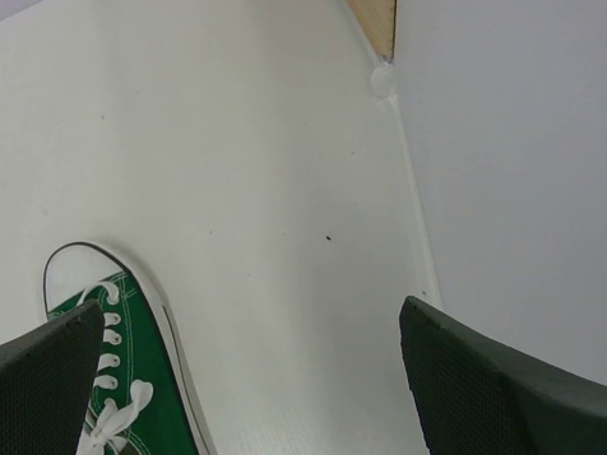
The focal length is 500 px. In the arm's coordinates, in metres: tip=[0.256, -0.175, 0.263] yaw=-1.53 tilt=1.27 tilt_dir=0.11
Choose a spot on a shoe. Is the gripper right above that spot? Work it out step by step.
Shoe: pixel (151, 449)
Where the gripper would land: (323, 393)
Gap right in the image: about -0.114 m
Gap up in the image: about -0.039 m
Image right, in the arm's axes = (cos(yaw), sin(yaw)) = (cos(-1.53), sin(-1.53)) = (0.041, -0.999)
Image up, in the arm's axes = (-sin(yaw), cos(yaw)) = (0.999, 0.041)
Move = gap right * image right + gap up * image up = -0.114 * (0.041, -0.999) + (-0.039) * (0.999, 0.041) = (-0.044, 0.112) m
Target = tip + move = (0.256, -0.175) + (-0.044, 0.112) = (0.212, -0.063) m
Distance to move = sqrt((-0.044)^2 + 0.112^2) = 0.120 m
Lined up (within 0.02 m)? 0.120 >= 0.02, so no
